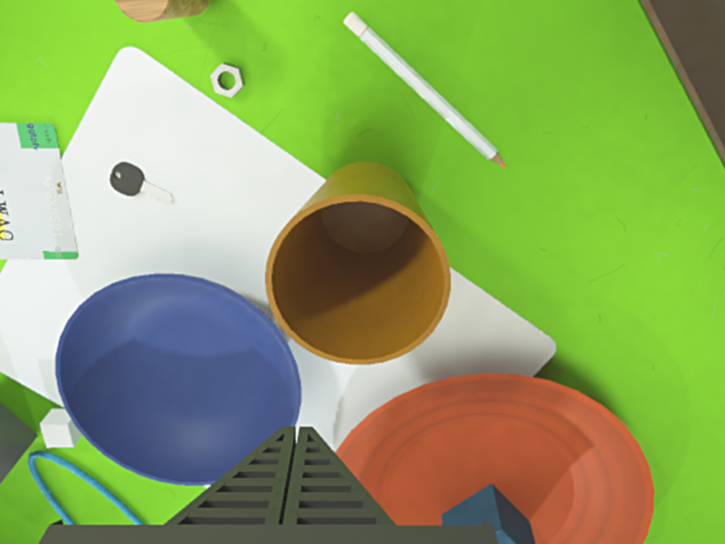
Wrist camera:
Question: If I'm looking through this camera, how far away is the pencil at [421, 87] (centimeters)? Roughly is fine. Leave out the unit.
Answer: 37

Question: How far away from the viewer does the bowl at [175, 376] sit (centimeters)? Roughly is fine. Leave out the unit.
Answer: 45

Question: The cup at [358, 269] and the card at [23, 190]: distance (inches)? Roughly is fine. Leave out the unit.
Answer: 8

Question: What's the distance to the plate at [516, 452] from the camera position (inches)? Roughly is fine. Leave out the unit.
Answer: 18

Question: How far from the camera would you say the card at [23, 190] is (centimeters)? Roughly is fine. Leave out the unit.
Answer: 41

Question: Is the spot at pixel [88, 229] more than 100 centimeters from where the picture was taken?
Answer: No

